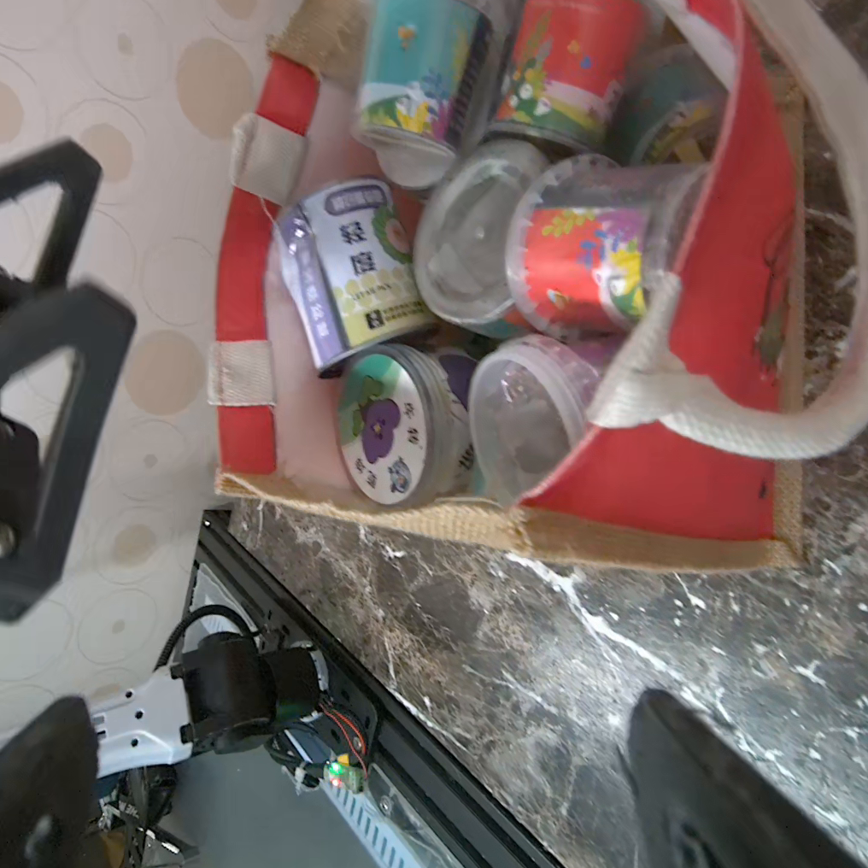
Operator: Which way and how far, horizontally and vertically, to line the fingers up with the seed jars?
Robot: right by 54 mm, up by 26 mm
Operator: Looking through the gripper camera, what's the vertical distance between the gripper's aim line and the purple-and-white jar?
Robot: up by 7 mm
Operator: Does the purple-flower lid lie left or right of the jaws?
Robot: right
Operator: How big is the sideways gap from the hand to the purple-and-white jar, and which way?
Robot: left by 8 mm
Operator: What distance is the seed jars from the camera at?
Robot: around 276 mm
